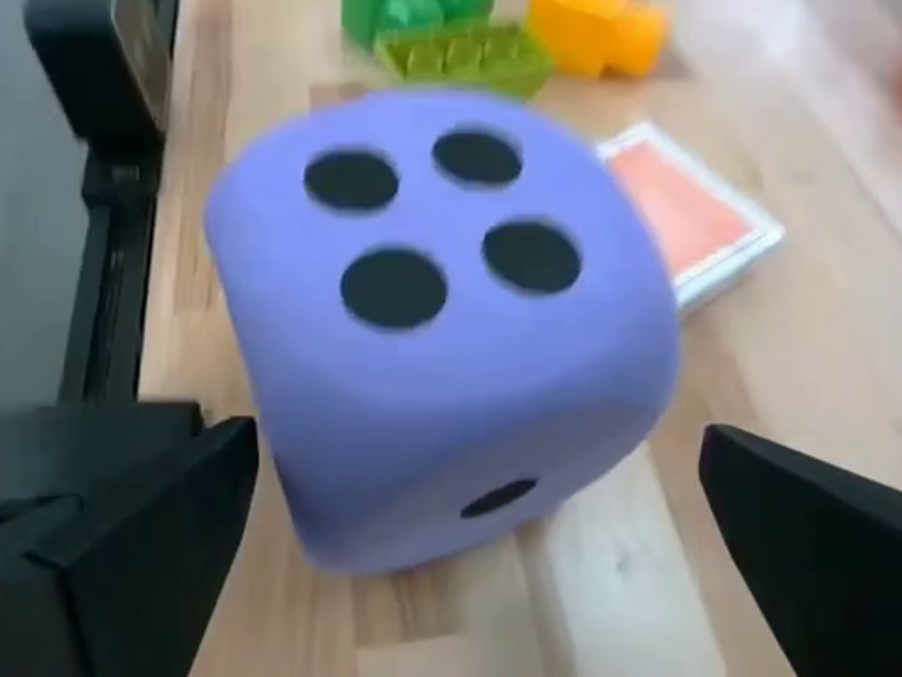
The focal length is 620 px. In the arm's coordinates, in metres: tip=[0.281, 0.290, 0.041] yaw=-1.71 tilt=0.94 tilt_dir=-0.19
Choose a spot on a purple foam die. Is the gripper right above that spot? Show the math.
Purple foam die: pixel (444, 322)
Spot straight below the gripper: (485, 445)
Gap right in the image ≈ -0.009 m
Gap up in the image ≈ 0.006 m
Image right, in the arm's axes = (cos(yaw), sin(yaw)) = (cos(-1.71), sin(-1.71)) = (-0.139, -0.990)
Image up, in the arm's axes = (-sin(yaw), cos(yaw)) = (0.990, -0.139)
Move = gap right × image right + gap up × image up = -0.009 × (-0.139, -0.990) + 0.006 × (0.990, -0.139) = (0.007, 0.008) m
Target = tip + move = (0.281, 0.290) + (0.007, 0.008) = (0.288, 0.298) m
Length of the move = √(0.007² + 0.008²) = 0.011 m
Lined up (within 0.02 m)? 0.011 < 0.02, so yes
